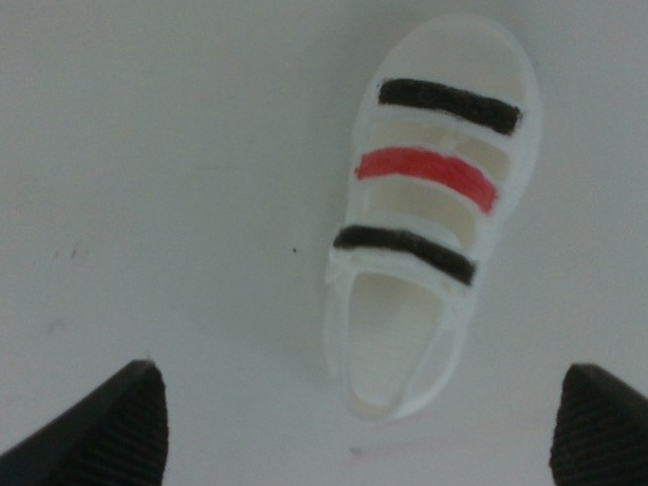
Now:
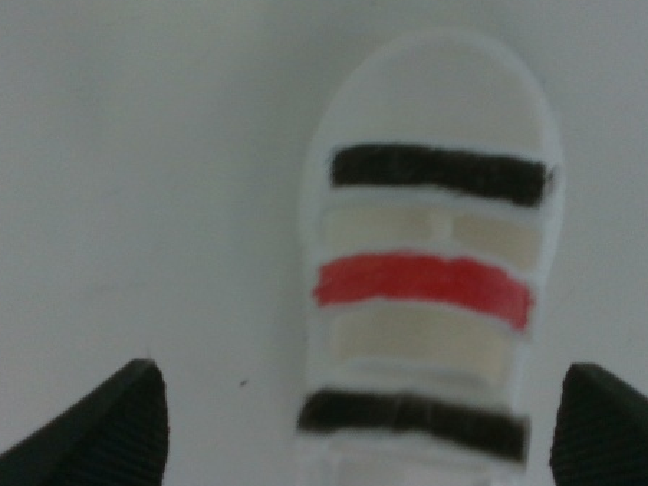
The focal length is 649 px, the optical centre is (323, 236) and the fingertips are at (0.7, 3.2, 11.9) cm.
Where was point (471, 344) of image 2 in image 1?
[452, 214]
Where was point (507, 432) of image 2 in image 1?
[463, 266]
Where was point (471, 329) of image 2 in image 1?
[453, 205]
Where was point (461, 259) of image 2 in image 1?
[454, 157]
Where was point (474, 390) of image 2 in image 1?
[448, 239]
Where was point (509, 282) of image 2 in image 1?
[483, 180]
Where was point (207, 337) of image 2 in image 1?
[273, 213]
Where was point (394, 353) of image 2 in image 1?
[401, 208]
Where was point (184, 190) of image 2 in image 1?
[275, 105]
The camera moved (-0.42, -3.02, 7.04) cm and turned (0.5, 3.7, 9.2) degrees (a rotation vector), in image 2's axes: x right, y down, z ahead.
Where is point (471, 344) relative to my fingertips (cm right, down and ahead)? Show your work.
Match in image 1: (452, 214)
Lens distortion: small
Without the rotation = (452, 214) rotated by (-0.5, -3.7, -9.2) degrees = (404, 203)
Disparity in y = 203 - 344 = -141 px
Pixels from centre = 203 - 236 = -33 px
Depth = (focal length × move down - pixels from centre × move ahead) / disparity = (649 × (-3.02) - (-33) × 7.04) / (-141) = (-1959.98 - (-232.32)) / (-141) = -1727.66 / (-141) = 12.3 cm
Right of the camera = (x - centre x) × depth / focal length = (471 - 323) × 12.3 / 649 = 2.8 cm
Down from the camera = (y - centre y) × depth / focal length = (344 - 236) × 12.3 / 649 = 2.0 cm
From the fingertips = (right, down, depth) - fingertips = (2.8, 2.0, 12.3) - (0.7, 3.2, 11.9) = (2.1, -1.2, 0.4) cm
Is that point where the fingertips would close? maybe
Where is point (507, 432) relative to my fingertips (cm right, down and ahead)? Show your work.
Match in image 1: (463, 266)
Lens distortion: small
Without the rotation = (463, 266) rotated by (-0.5, -3.7, -9.2) degrees = (423, 252)
Disparity in y = 252 - 432 = -180 px
Pixels from centre = 252 - 236 = 16 px
Depth = (focal length × move down - pixels from centre × move ahead) / disparity = (649 × (-3.02) - 16 × 7.04) / (-180) = (-1959.98 - 112.64) / (-180) = -2072.62 / (-180) = 11.5 cm
Right of the camera = (x - centre x) × depth / focal length = (507 - 323) × 11.5 / 649 = 3.3 cm
Down from the camera = (y - centre y) × depth / focal length = (432 - 236) × 11.5 / 649 = 3.5 cm
From the fingertips = (right, down, depth) - fingertips = (3.3, 3.5, 11.5) - (0.7, 3.2, 11.9) = (2.6, 0.3, -0.4) cm
Is that point where the fingertips would close? maybe
